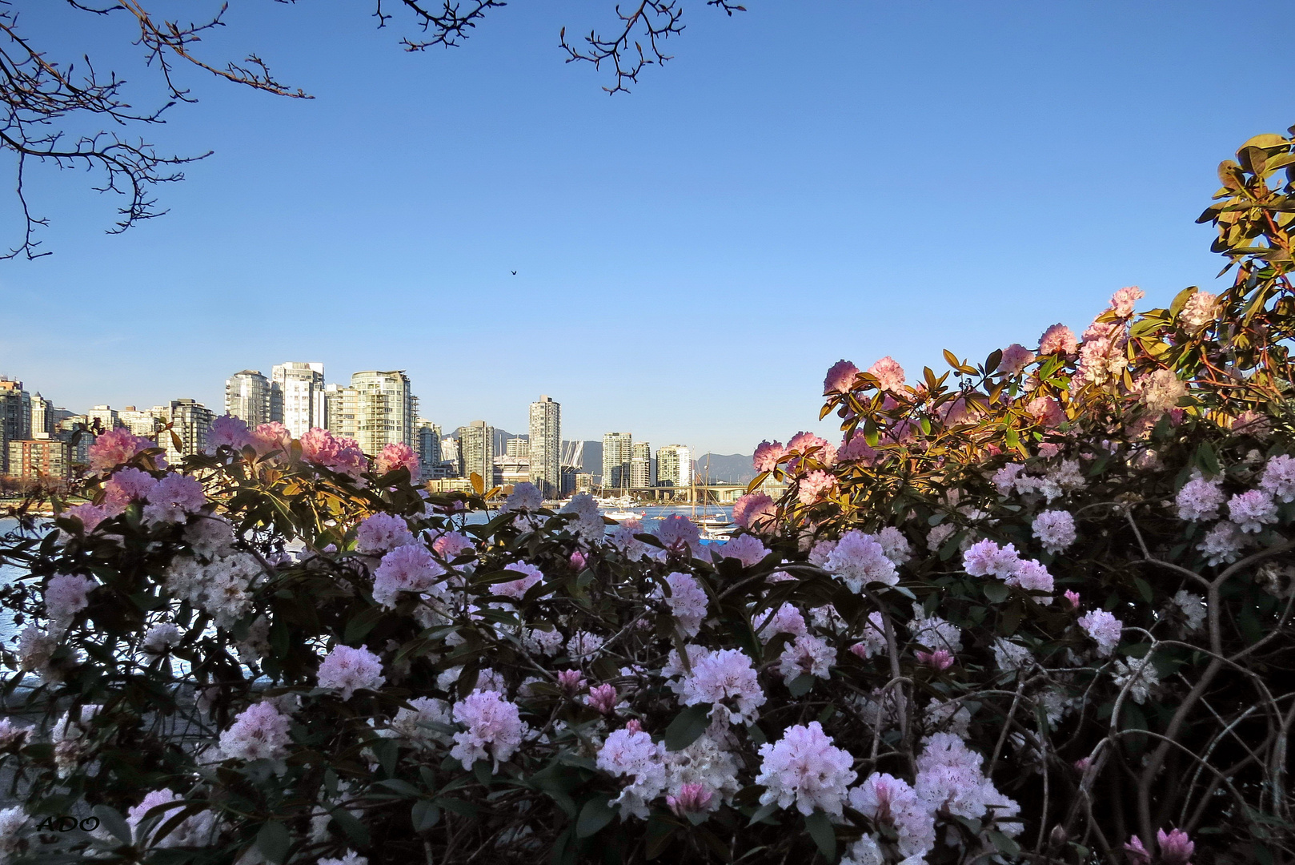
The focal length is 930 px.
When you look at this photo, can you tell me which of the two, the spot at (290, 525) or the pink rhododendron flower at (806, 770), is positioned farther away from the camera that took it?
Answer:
The spot at (290, 525)
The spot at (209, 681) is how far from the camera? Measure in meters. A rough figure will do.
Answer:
1.7 m
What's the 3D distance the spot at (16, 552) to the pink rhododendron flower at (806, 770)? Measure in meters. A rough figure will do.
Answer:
1.5 m
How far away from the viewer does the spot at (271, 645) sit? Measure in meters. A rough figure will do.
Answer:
1.6 m
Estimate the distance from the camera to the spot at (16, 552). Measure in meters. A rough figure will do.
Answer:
1.7 m
